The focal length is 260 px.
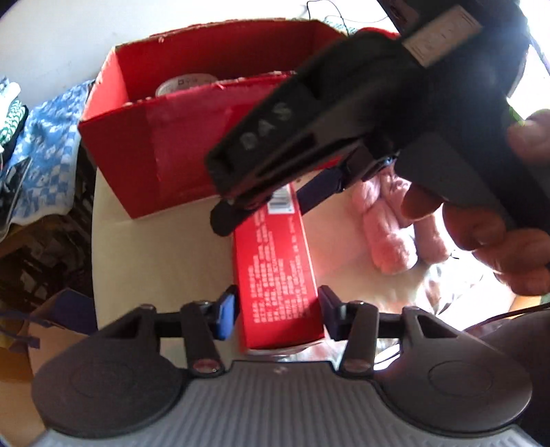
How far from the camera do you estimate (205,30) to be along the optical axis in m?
0.238

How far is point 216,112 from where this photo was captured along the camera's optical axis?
0.171m

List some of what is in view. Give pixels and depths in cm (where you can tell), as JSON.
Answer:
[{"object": "big open red box", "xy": [165, 138], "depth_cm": 17.2}, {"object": "barcode", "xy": [281, 203], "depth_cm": 16.2}, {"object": "blue checked cloth", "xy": [45, 144]}, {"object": "pink plush toy", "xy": [392, 227], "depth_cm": 22.1}]

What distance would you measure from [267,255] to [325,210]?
132 millimetres

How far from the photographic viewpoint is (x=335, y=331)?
102mm

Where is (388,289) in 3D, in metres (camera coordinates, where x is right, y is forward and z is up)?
(0.097, 0.219, -0.056)

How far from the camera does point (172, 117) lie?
0.159 metres

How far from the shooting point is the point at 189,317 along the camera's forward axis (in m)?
0.086

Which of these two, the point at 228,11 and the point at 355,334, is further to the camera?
the point at 228,11

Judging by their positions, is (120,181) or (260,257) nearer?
(260,257)

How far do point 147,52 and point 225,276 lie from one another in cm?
28.8

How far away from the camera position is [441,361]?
0.055 m

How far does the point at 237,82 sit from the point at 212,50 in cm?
18.6

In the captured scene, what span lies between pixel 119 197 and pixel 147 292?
0.091m

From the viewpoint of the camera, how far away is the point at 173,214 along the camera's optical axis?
0.240m

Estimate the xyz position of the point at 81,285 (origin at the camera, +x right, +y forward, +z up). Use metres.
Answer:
(-0.871, 0.831, -0.247)

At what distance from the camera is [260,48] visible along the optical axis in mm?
292
